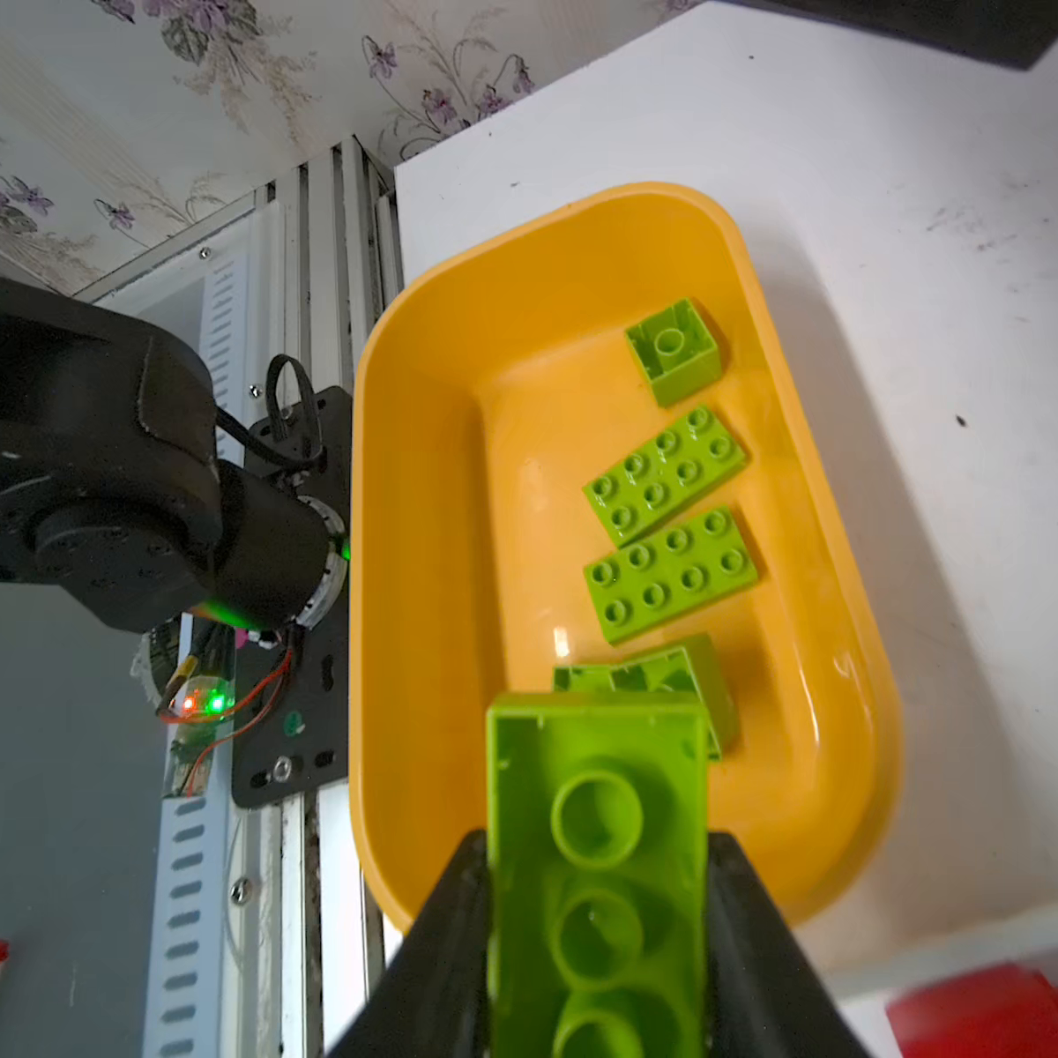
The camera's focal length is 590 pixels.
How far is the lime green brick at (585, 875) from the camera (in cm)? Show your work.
Physical size ≈ 2.9 cm
Opposite edges: (492, 875), (704, 875)
Size in the image = 704 − 492 = 212 px
Depth = focal length × physical size ÷ size in the image = 590 × 2.9 ÷ 212 = 8.1 cm
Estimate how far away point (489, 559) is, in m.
0.28
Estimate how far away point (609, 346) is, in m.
0.29
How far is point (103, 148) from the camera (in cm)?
41.3
